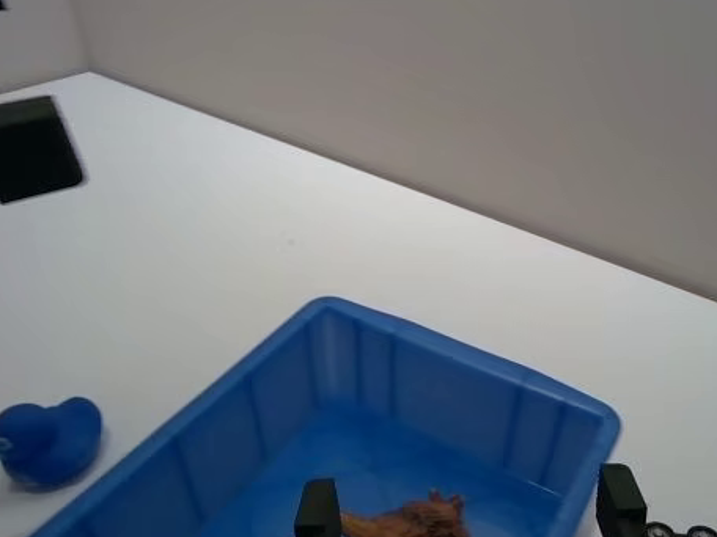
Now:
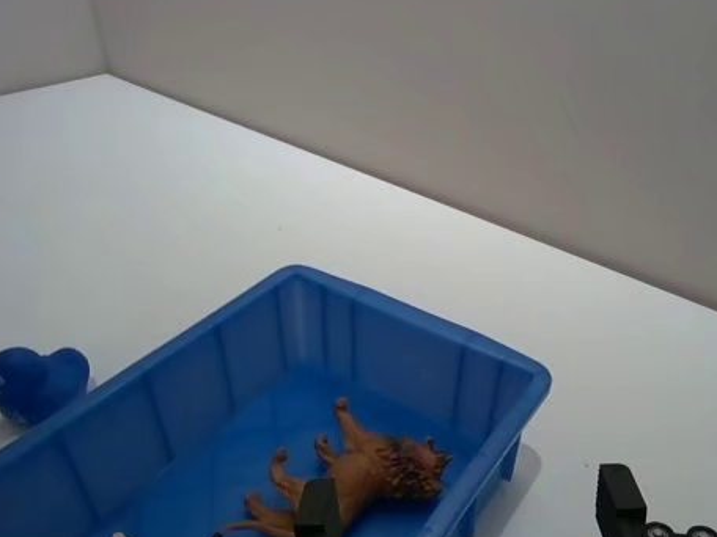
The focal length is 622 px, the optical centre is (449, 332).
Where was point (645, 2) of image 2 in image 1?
out of view
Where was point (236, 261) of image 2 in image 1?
[248, 282]
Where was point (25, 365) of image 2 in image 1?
[33, 425]
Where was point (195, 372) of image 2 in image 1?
[225, 427]
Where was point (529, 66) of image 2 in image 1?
[555, 61]
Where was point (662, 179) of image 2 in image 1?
[702, 181]
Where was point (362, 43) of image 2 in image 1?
[369, 37]
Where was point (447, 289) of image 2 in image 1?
[476, 305]
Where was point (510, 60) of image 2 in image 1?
[534, 55]
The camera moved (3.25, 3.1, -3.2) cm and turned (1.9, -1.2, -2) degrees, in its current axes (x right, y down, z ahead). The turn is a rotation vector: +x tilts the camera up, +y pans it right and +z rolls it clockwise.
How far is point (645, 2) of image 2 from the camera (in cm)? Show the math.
Match in image 1: out of view, so can't triangulate
Depth ≈ 44.0 cm
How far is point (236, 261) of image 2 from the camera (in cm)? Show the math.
Match in image 1: (248, 282)
Lens distortion: small
Corrected for the turn = (248, 282) rotated by (-1.9, 1.2, 2) degrees = (264, 296)
Shift in y = 296 - 261 = 35 px
Pixels from centre = 296 - 332 = -36 px
Depth = (focal length * move down - pixels from centre * move ahead) / shift = (622 * 3.1 - (-36) * (-3.2)) / 35 = (1928.2 - 115.2) / 35 = 1813 / 35 = 51.8 cm
